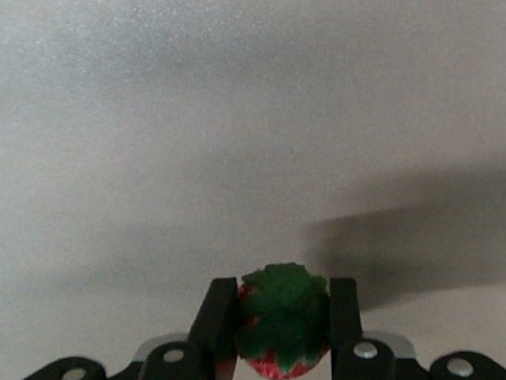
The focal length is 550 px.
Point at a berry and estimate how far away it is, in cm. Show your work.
Position in the image: (279, 321)
Endpoints: (282, 264), (282, 379)
Apparent size = 379 - 264 = 115 px
Actual size ≈ 3.0 cm
Distance = focal length × actual size / apparent size = 550 × 3.0 / 115 = 14.3 cm
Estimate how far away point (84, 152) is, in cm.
19.0
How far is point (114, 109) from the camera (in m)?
0.182
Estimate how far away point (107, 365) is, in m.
0.217
